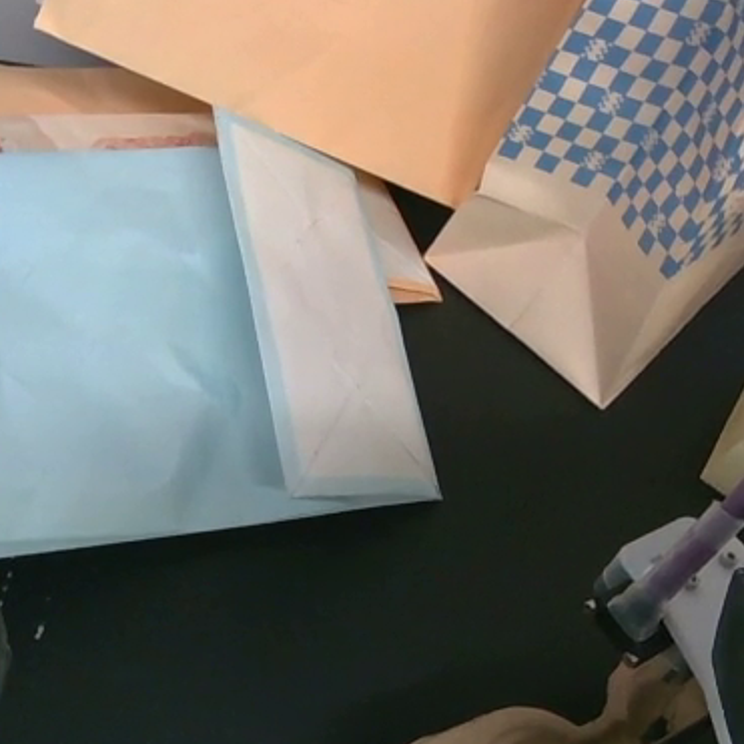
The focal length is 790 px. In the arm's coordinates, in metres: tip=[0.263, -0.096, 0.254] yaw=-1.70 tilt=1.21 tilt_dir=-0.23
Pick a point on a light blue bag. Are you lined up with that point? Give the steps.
Light blue bag: at (59, 376)
Spot straight below the gripper: below the image
Error right in the image ~ -0.085 m
Error up in the image ~ 0.182 m
Image right, in the arm's axes = (cos(yaw), sin(yaw)) = (cos(-1.70), sin(-1.70)) = (-0.129, -0.992)
Image up, in the arm's axes = (-sin(yaw), cos(yaw)) = (0.992, -0.129)
Move = error right * image right + error up * image up = -0.085 * (-0.129, -0.992) + 0.182 * (0.992, -0.129) = (0.192, 0.061) m
New position = tip + move = (0.263, -0.096) + (0.192, 0.061) = (0.455, -0.035) m
Distance to move = sqrt(0.192**2 + 0.061**2) = 0.201 m
Lined up (within 0.02 m)? 0.201 >= 0.02, so no
